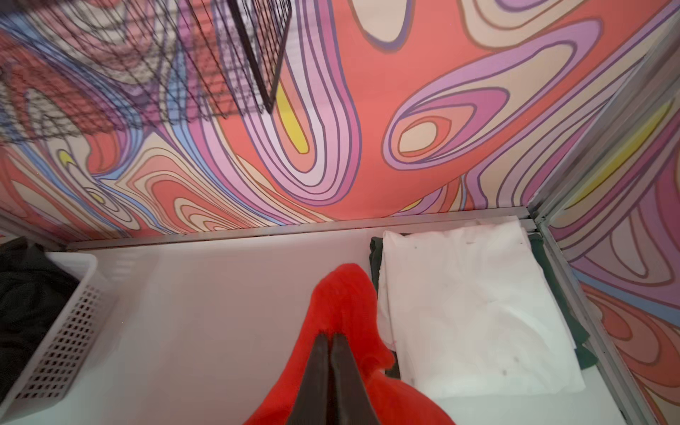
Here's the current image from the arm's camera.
Operator: Please report the distance between the lens and the folded white shirt at (471,312).
Robot: 358 millimeters.
Operator: Depth reading at the surface at (57,354)?
Robot: 398 millimeters.
Operator: Checking: how far is the surface at (375,82) from my camera right now?
Robot: 328 millimeters.
